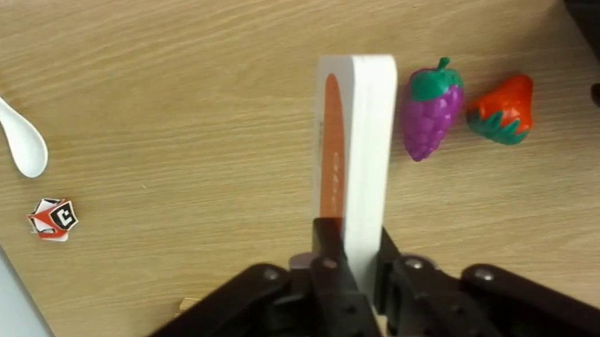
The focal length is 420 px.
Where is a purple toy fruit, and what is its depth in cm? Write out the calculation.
Location: (435, 88)
Edges: (418, 161), (443, 57)
Apparent size = sqrt((443 - 418)^2 + (161 - 57)^2) = 107 px
Actual size: about 8.2 cm
Depth = focal length * actual size / apparent size = 420 * 8.2 / 107 = 32.2 cm
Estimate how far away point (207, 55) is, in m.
0.359
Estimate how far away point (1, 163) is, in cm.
45.8
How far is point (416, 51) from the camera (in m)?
0.328
